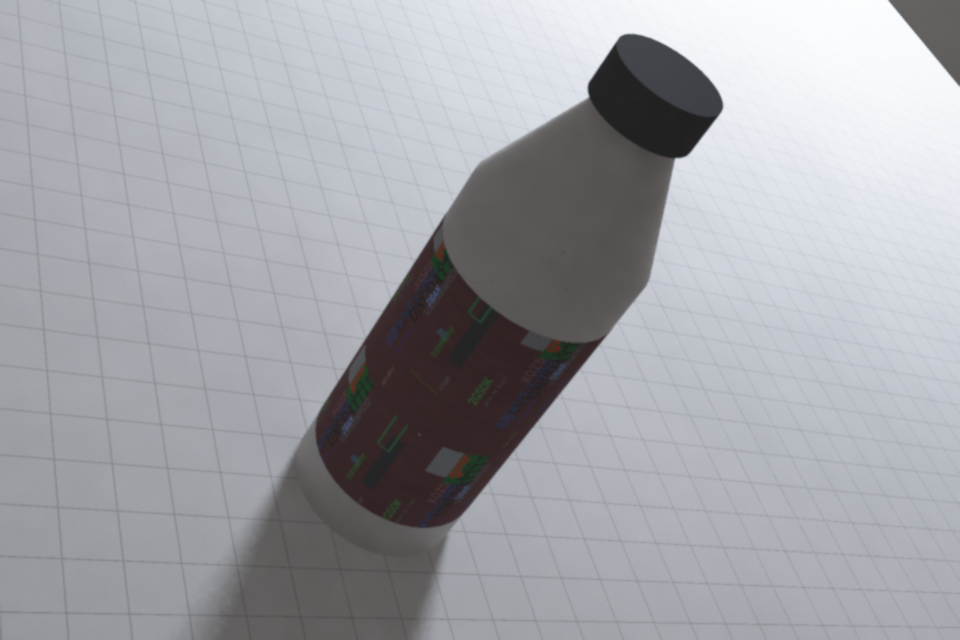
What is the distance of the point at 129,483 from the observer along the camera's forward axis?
1.132 feet

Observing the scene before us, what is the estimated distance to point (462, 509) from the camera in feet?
1.215

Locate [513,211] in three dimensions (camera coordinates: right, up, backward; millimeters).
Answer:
(8, 26, -305)

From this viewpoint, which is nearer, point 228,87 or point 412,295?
point 412,295

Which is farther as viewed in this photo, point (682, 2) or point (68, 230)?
point (682, 2)

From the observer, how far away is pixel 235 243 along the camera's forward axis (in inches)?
17.21

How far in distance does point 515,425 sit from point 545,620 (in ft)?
0.256

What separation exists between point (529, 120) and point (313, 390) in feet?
0.810

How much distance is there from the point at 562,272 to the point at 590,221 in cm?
1.4

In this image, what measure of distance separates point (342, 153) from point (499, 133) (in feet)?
0.332

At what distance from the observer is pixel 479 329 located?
0.318m

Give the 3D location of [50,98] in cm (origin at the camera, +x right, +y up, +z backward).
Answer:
(-15.0, 7.8, -44.2)

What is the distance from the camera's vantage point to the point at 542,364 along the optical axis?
323 millimetres

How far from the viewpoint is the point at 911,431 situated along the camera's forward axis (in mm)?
581

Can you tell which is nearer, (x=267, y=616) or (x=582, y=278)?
(x=582, y=278)

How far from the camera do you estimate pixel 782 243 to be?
0.651 m

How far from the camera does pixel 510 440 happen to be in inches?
13.68
